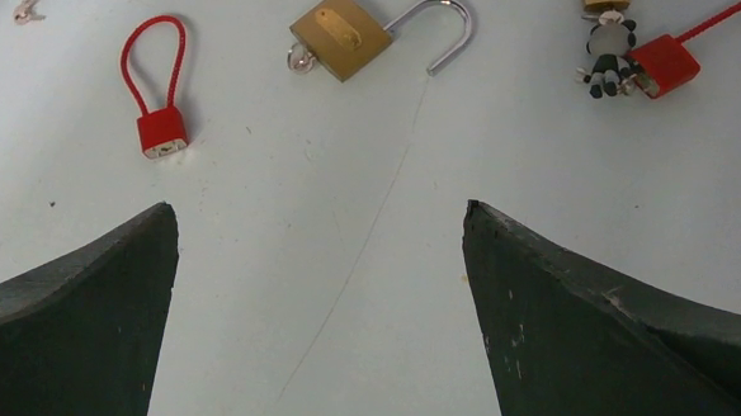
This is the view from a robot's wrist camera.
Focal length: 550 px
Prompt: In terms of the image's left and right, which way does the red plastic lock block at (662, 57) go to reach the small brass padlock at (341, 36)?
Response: Left

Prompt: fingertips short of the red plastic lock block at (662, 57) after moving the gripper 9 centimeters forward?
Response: Yes

